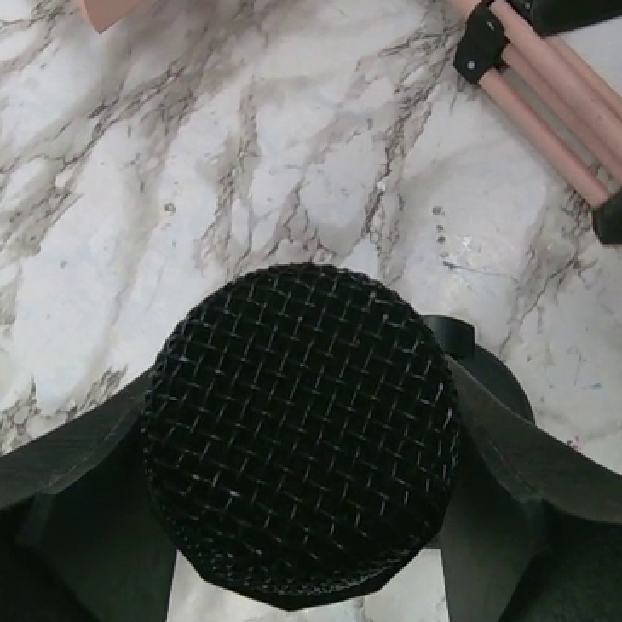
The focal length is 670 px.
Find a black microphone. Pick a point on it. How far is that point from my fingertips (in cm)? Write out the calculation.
Where the fingertips would meet: pixel (311, 369), depth: about 14.9 cm
Black microphone: pixel (304, 428), depth: about 10.6 cm
Ahead = object depth - fingertip depth = 10.6 - 14.9 = -4.3 cm
Right of the fingertips: about 0.1 cm
Down from the fingertips: about 0.4 cm
Total distance = sqrt(ahead^2 + right^2 + down^2) = sqrt((-4.3)^2 + 0.1^2 + 0.4^2) = 4.3 cm
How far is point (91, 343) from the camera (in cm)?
40.0
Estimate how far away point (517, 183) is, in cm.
40.2
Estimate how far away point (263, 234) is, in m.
0.409
